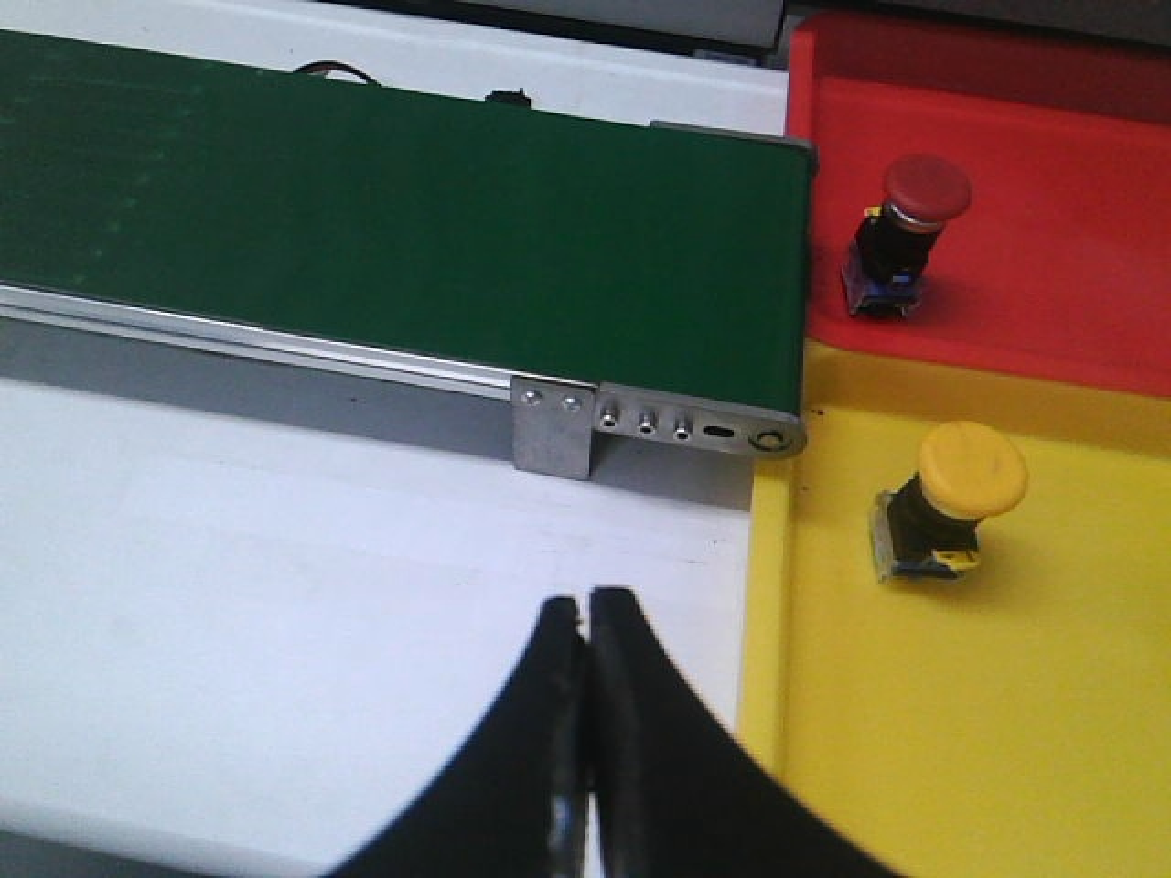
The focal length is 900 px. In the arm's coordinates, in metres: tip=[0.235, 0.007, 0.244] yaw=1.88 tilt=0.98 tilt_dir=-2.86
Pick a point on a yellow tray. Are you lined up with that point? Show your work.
Yellow tray: pixel (974, 723)
Where the gripper would land, going straight down: below the image
Gap right in the image: about 0.149 m
Gap up in the image: about 0.063 m
Image right, in the arm's axes = (cos(yaw), sin(yaw)) = (cos(1.88), sin(1.88)) = (-0.304, 0.953)
Image up, in the arm's axes = (-sin(yaw), cos(yaw)) = (-0.953, -0.304)
Move = gap right * image right + gap up * image up = 0.149 * (-0.304, 0.953) + 0.063 * (-0.953, -0.304) = (-0.105, 0.123) m
Goal = tip + move = (0.235, 0.007) + (-0.105, 0.123) = (0.130, 0.130) m
Length of the move = sqrt((-0.105)^2 + 0.123^2) = 0.162 m
Lined up (within 0.02 m)? 0.162 >= 0.02, so no
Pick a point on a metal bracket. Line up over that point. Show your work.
Metal bracket: pixel (551, 410)
Where the gripper would land, going straight down: below the image
Gap right in the image: about -0.011 m
Gap up in the image: about 0.167 m
Image right, in the arm's axes = (cos(yaw), sin(yaw)) = (cos(1.88), sin(1.88)) = (-0.304, 0.953)
Image up, in the arm's axes = (-sin(yaw), cos(yaw)) = (-0.953, -0.304)
Move = gap right * image right + gap up * image up = -0.011 * (-0.304, 0.953) + 0.167 * (-0.953, -0.304) = (-0.156, -0.061) m
Goal = tip + move = (0.235, 0.007) + (-0.156, -0.061) = (0.079, -0.054) m
Length of the move = sqrt((-0.156)^2 + (-0.061)^2) = 0.168 m
Already lined up (within 0.02 m)? 0.168 >= 0.02, so no
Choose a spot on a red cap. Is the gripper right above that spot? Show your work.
Red cap: pixel (928, 191)
Where the gripper would land, going straight down: below the image
Gap right in the image: about 0.152 m
Gap up in the image: about 0.264 m
Image right, in the arm's axes = (cos(yaw), sin(yaw)) = (cos(1.88), sin(1.88)) = (-0.304, 0.953)
Image up, in the arm's axes = (-sin(yaw), cos(yaw)) = (-0.953, -0.304)
Move = gap right * image right + gap up * image up = 0.152 * (-0.304, 0.953) + 0.264 * (-0.953, -0.304) = (-0.298, 0.065) m
Goal = tip + move = (0.235, 0.007) + (-0.298, 0.065) = (-0.063, 0.072) m
Length of the move = sqrt((-0.298)^2 + 0.065^2) = 0.305 m
Lined up (within 0.02 m)? 0.305 >= 0.02, so no
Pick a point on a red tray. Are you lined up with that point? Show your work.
Red tray: pixel (1047, 278)
Where the gripper would land, going straight down: below the image
Gap right in the image: about 0.244 m
Gap up in the image: about 0.287 m
Image right, in the arm's axes = (cos(yaw), sin(yaw)) = (cos(1.88), sin(1.88)) = (-0.304, 0.953)
Image up, in the arm's axes = (-sin(yaw), cos(yaw)) = (-0.953, -0.304)
Move = gap right * image right + gap up * image up = 0.244 * (-0.304, 0.953) + 0.287 * (-0.953, -0.304) = (-0.348, 0.145) m
Goal = tip + move = (0.235, 0.007) + (-0.348, 0.145) = (-0.113, 0.152) m
Length of the move = sqrt((-0.348)^2 + 0.145^2) = 0.377 m
Lined up (within 0.02 m)? 0.377 >= 0.02, so no
